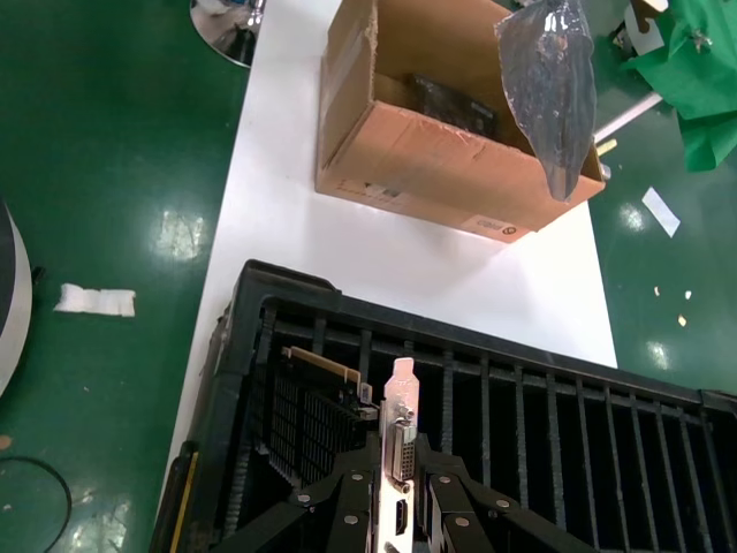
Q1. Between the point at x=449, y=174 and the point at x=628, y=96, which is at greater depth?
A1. The point at x=628, y=96.

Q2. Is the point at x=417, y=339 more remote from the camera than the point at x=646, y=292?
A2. No.

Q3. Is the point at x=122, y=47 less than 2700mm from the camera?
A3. Yes.

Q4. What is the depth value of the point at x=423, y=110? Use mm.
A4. About 638mm.

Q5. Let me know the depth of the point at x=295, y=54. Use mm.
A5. About 618mm.

